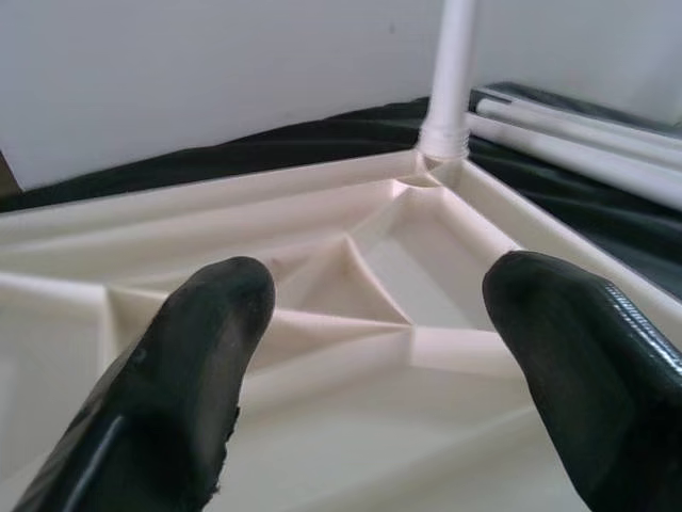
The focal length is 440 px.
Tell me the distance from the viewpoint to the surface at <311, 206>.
Looking through the camera, the surface at <311, 206> is about 0.390 meters away.

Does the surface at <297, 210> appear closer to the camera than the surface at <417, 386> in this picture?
Nope.

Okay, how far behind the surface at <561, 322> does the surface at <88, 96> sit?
Relative to the surface at <561, 322>, the surface at <88, 96> is further back by 0.371 meters.

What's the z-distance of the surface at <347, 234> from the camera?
Looking through the camera, the surface at <347, 234> is about 0.366 meters away.

